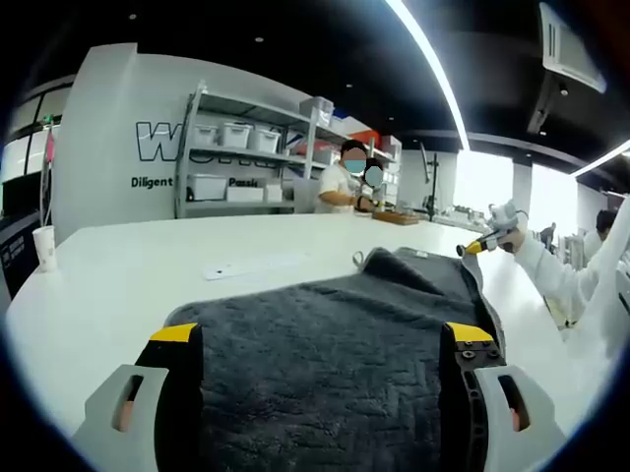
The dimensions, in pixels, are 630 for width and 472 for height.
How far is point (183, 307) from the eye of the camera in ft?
0.672

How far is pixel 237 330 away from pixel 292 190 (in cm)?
292.7

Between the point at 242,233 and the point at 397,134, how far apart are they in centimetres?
565.8

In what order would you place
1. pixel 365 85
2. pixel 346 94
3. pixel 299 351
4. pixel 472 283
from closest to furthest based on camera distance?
pixel 299 351, pixel 472 283, pixel 365 85, pixel 346 94

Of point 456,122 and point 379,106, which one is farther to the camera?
point 379,106

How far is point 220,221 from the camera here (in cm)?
79.0

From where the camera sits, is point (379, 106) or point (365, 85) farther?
point (379, 106)

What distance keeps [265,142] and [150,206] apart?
1517 mm

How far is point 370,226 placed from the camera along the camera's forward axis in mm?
1042

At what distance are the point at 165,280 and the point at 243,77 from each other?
10.140ft

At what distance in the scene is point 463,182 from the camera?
4608mm

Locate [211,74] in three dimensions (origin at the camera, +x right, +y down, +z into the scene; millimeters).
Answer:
(-1401, -2098, 1818)

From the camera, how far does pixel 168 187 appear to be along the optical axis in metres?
1.894

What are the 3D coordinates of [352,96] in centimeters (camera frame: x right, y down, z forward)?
(61.0, -251.9, 314.3)

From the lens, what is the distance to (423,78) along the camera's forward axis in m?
2.177

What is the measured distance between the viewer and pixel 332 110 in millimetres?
2714

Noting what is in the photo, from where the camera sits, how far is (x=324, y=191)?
1600 millimetres

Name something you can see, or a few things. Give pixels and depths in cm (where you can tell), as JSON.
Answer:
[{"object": "dark grey towel", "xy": [325, 334], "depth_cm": 20.6}, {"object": "person", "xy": [340, 182], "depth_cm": 164.8}, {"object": "paper cup", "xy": [44, 246]}, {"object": "white table", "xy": [128, 265]}]
